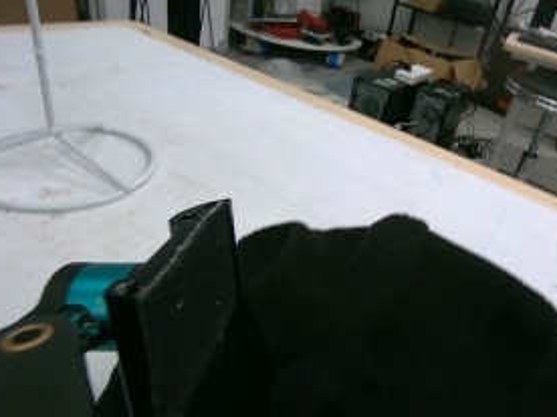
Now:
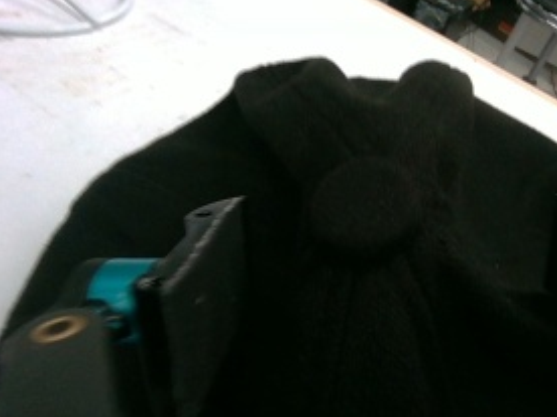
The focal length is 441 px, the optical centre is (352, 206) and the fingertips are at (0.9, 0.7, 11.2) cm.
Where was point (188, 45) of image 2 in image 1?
[203, 195]
